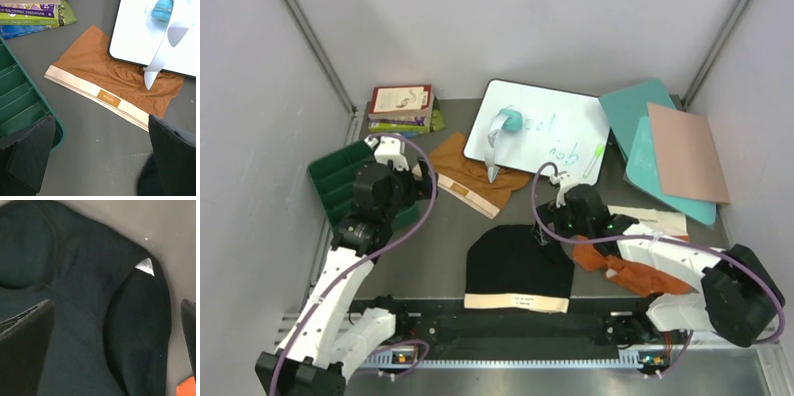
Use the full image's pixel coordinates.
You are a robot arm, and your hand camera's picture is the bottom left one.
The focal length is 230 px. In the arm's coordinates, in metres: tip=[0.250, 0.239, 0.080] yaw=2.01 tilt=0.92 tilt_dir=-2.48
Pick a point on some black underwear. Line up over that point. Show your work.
Black underwear: pixel (66, 306)
Where the gripper would land: (137, 296)
Gap right in the image ~ -0.074 m
Gap up in the image ~ -0.013 m
Image right, in the arm's axes = (cos(yaw), sin(yaw)) = (cos(2.01), sin(2.01)) = (-0.425, 0.905)
Image up, in the arm's axes = (-sin(yaw), cos(yaw)) = (-0.905, -0.425)
Move = gap right * image right + gap up * image up = -0.074 * (-0.425, 0.905) + (-0.013) * (-0.905, -0.425) = (0.043, -0.061) m
Target = tip + move = (0.250, 0.239) + (0.043, -0.061) = (0.293, 0.178) m
Length of the move = sqrt(0.043**2 + (-0.061)**2) = 0.075 m
Lined up to begin with (within 0.02 m)? 0.075 >= 0.02, so no
